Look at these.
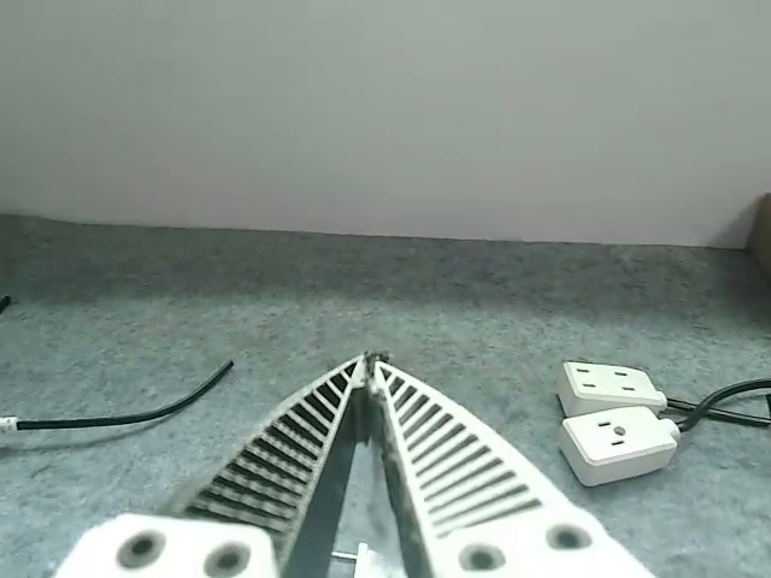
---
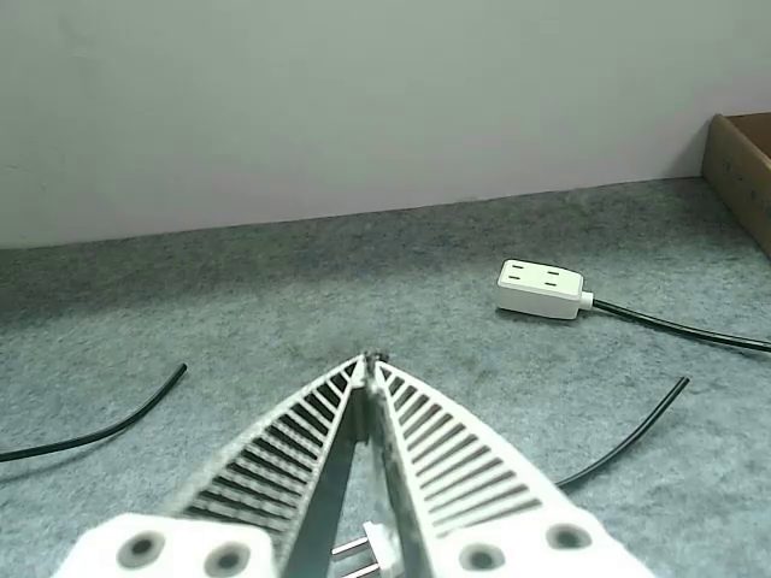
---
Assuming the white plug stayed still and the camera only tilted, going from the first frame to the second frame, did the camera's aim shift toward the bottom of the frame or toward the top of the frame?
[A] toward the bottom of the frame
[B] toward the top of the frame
A
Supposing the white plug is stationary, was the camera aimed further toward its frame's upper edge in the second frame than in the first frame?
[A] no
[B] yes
A
